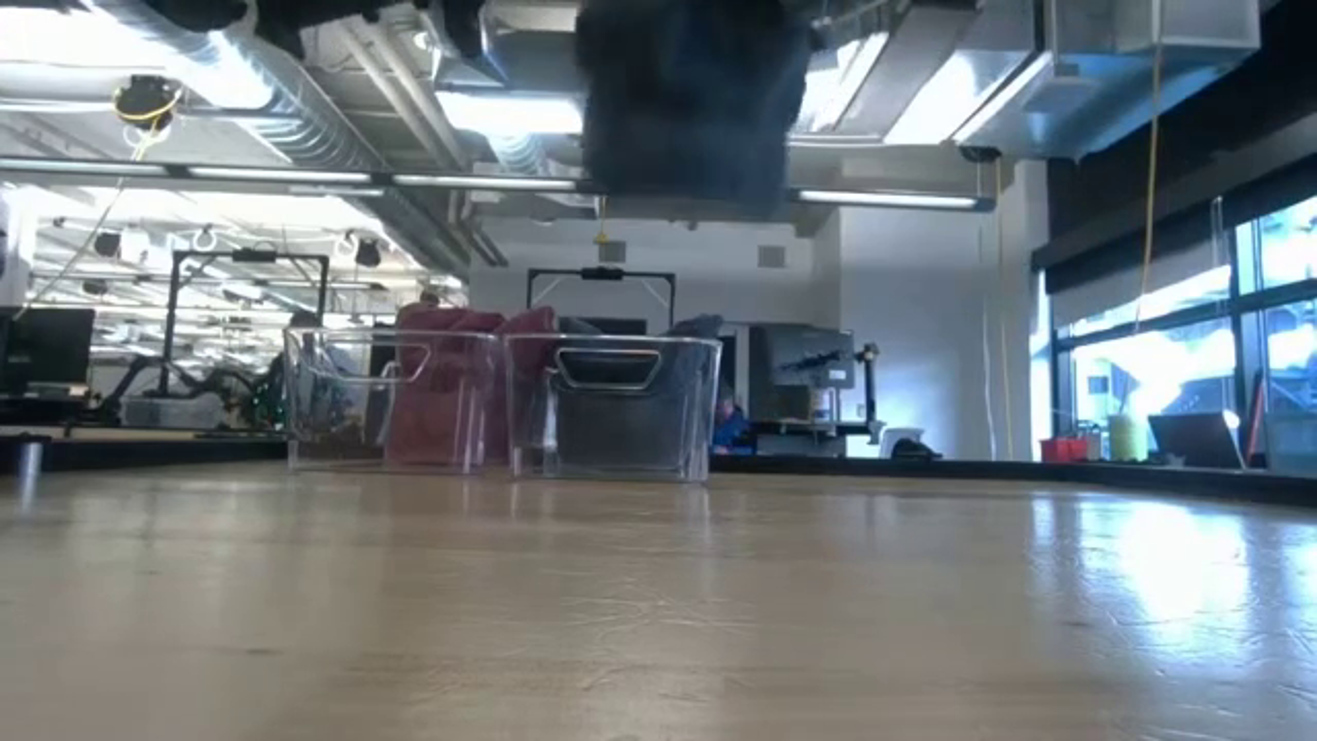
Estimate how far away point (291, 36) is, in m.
0.51
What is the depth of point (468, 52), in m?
0.57
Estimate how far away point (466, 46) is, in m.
0.56
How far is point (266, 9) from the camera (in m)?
0.49
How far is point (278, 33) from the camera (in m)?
0.50
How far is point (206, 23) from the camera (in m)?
0.49
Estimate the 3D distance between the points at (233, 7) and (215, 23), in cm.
1.9
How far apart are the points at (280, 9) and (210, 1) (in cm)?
4.7
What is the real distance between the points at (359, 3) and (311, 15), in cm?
3.8
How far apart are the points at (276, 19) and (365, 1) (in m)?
0.07
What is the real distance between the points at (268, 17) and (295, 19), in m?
0.02
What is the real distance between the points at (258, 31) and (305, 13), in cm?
3.8
